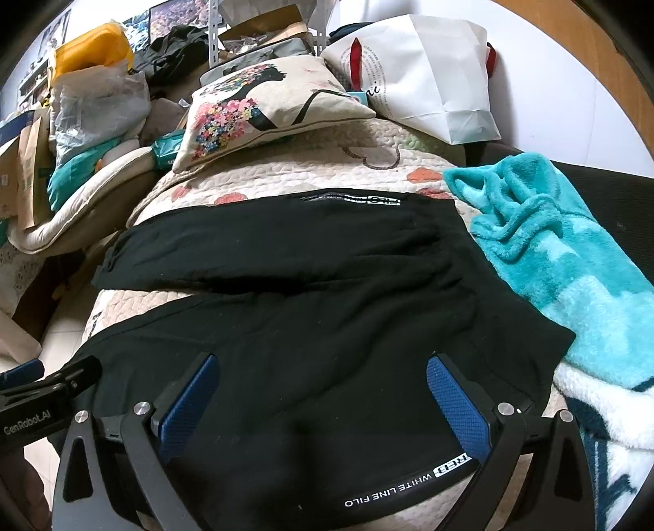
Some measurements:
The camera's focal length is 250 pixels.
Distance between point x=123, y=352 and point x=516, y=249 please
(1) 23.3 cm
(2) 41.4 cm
2

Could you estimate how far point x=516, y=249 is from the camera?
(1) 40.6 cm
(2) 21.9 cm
2

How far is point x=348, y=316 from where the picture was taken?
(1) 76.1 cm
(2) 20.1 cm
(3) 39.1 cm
2

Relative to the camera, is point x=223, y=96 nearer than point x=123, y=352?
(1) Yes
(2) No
2

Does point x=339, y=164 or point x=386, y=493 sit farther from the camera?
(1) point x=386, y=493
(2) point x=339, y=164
2

